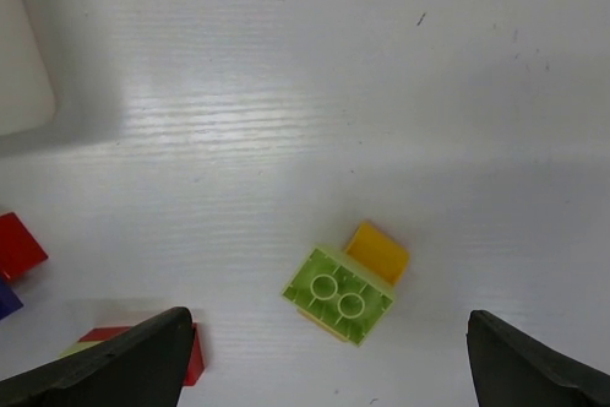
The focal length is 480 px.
**left or right for the yellow brick at (372, 249)**
Right

**How far does the lime green brick at (333, 289) lie from the point of view of this shot?**
23.4 cm

